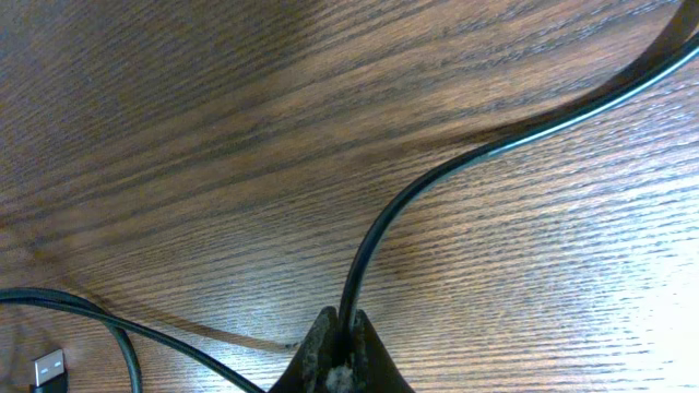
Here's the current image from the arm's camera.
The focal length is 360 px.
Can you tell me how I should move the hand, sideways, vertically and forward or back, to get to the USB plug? left 151 millimeters, down 82 millimeters, forward 53 millimeters
